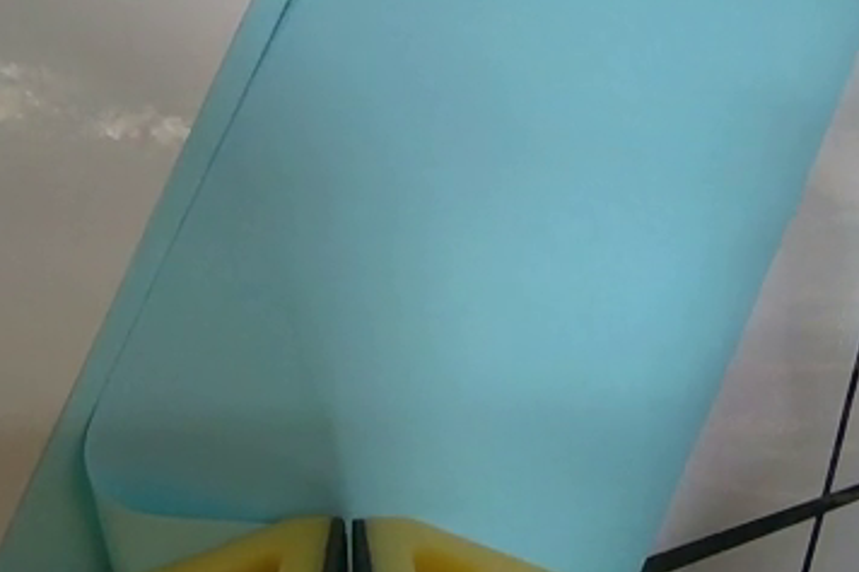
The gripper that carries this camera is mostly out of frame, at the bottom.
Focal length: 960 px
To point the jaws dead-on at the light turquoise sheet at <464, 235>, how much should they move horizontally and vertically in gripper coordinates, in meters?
0.012 m to the right / 0.026 m up.
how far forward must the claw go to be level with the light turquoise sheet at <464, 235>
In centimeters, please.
~1.8 cm.
